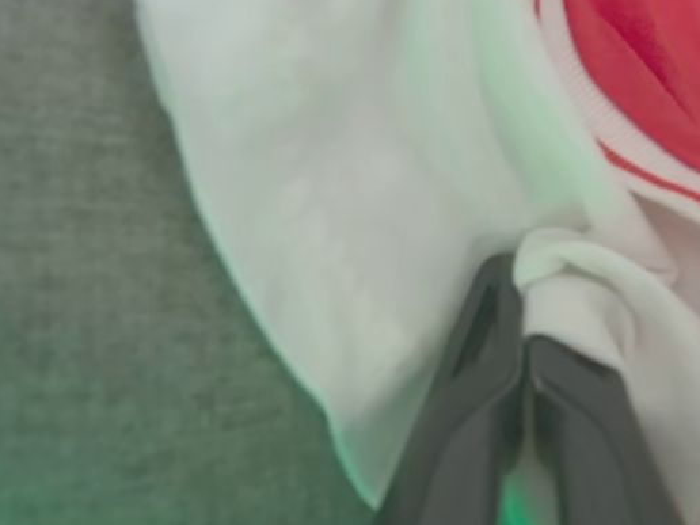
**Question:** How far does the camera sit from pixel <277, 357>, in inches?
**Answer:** 3.4 inches

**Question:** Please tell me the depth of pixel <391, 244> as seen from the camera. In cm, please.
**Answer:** 8.6 centimetres

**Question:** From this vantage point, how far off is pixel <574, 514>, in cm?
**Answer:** 6.3 centimetres

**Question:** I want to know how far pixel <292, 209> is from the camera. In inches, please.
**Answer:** 3.2 inches

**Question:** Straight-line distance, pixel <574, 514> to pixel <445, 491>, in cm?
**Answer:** 1.2 centimetres

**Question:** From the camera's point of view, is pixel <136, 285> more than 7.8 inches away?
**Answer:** no

